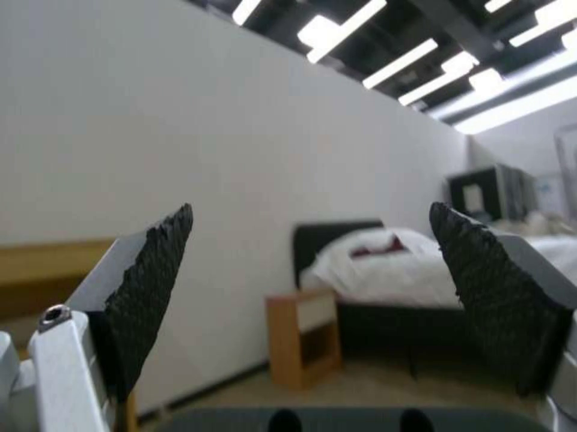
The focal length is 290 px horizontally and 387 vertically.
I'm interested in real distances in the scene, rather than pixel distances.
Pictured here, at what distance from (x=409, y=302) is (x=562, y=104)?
4993mm

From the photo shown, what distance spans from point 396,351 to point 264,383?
3.295 feet

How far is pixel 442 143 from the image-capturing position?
15.816 feet

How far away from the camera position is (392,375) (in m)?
1.855

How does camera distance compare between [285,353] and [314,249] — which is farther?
[314,249]

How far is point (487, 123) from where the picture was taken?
5406 mm

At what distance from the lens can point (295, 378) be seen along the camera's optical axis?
185.1 cm

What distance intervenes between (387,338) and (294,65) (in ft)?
6.676

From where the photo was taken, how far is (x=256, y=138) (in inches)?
97.52

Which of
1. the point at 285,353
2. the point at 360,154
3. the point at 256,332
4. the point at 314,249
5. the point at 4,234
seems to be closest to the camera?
the point at 4,234

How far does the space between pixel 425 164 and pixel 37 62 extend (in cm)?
439.5

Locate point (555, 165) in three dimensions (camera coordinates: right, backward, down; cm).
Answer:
(434.4, -475.3, -61.8)

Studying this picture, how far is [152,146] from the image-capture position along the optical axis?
6.374 ft

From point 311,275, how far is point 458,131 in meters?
4.480

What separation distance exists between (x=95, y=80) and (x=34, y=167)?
51.0 cm

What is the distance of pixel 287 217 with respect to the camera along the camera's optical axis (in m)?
2.596

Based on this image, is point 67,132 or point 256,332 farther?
point 256,332

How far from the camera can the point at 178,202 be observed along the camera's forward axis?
1989mm

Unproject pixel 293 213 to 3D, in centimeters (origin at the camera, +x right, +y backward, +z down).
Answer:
(4.2, -264.6, -2.1)

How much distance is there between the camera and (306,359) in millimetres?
2015

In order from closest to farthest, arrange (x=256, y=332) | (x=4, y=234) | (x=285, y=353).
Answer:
1. (x=4, y=234)
2. (x=285, y=353)
3. (x=256, y=332)

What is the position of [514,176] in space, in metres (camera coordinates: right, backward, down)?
(3.617, -4.666, -0.486)
